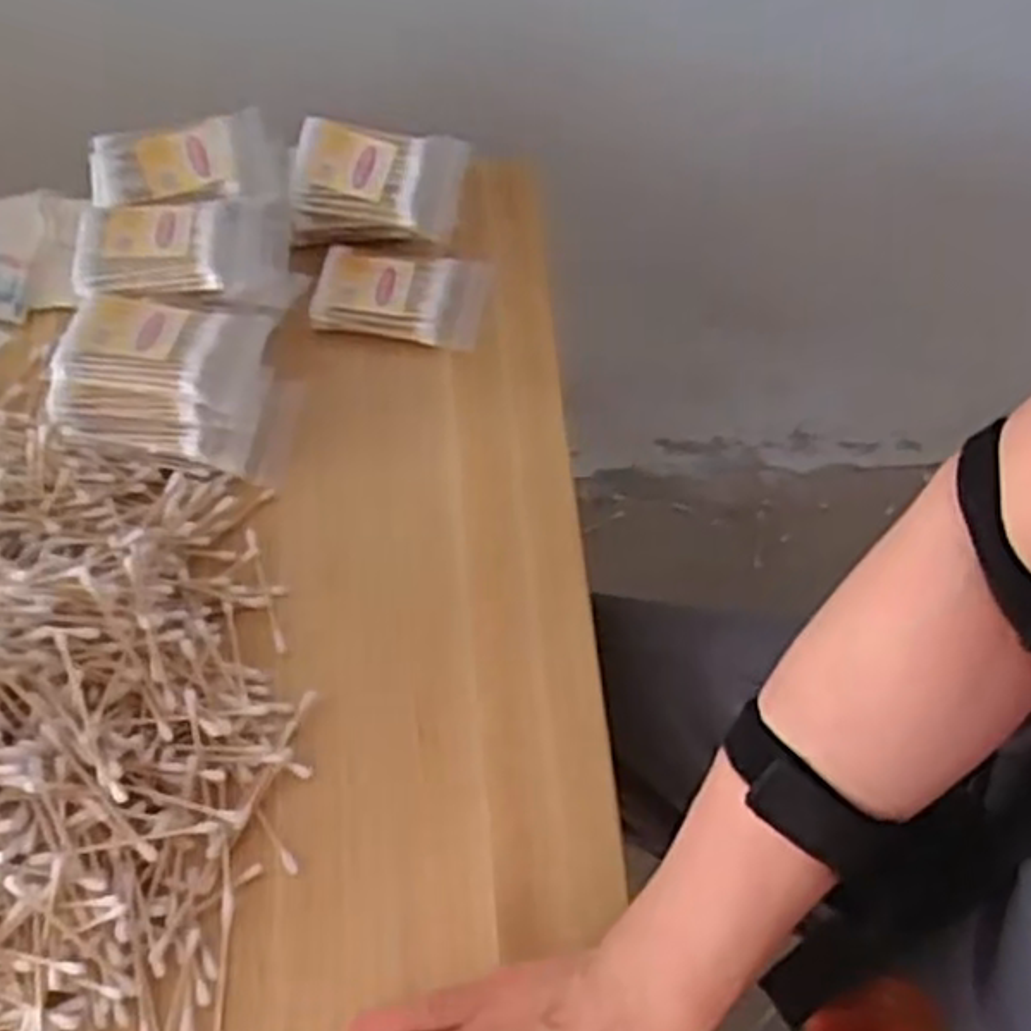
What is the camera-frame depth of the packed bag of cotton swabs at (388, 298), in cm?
60.0
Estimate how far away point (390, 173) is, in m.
0.581
